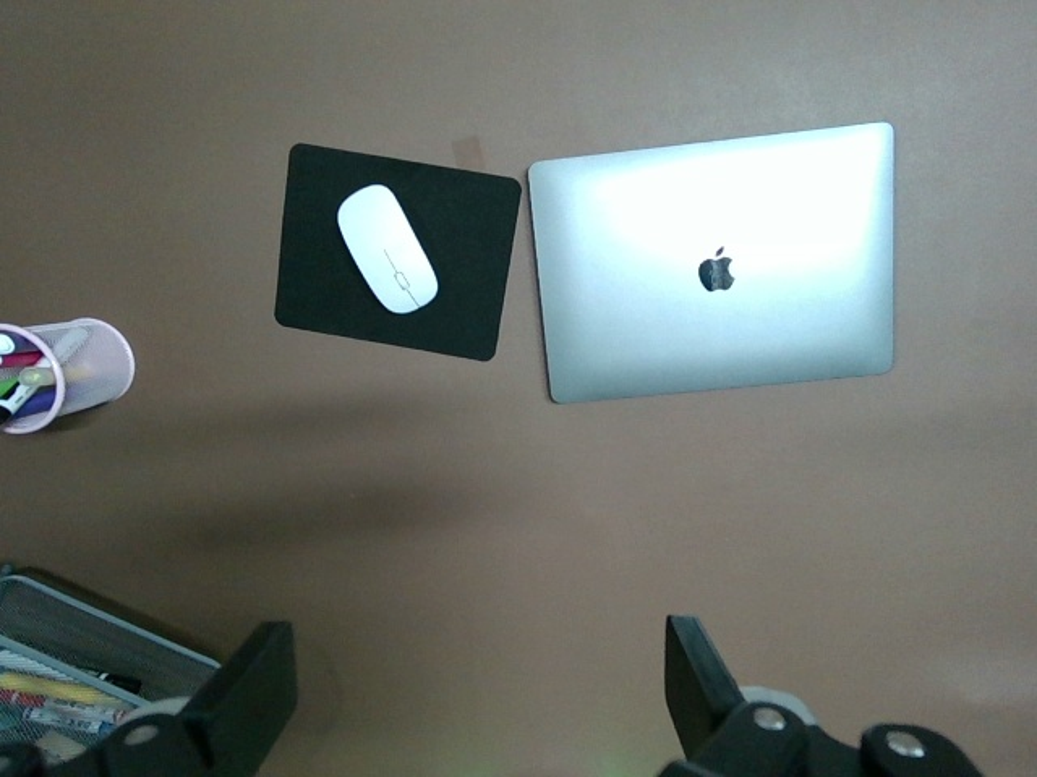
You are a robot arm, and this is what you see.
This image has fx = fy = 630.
Compute the depth of the silver-grey laptop in camera coordinates. 53.8 centimetres
Can I get the width of the silver-grey laptop? 20.9 centimetres
What's the end-to-end length of the silver-grey laptop? 30.0 centimetres
